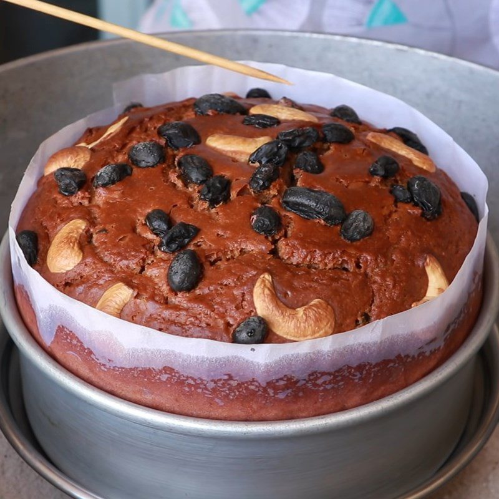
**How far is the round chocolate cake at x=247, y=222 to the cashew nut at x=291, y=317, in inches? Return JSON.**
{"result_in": 1.8}

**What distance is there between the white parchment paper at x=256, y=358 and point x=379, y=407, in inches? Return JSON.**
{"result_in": 1.9}

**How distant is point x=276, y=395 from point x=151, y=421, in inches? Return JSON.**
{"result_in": 1.8}

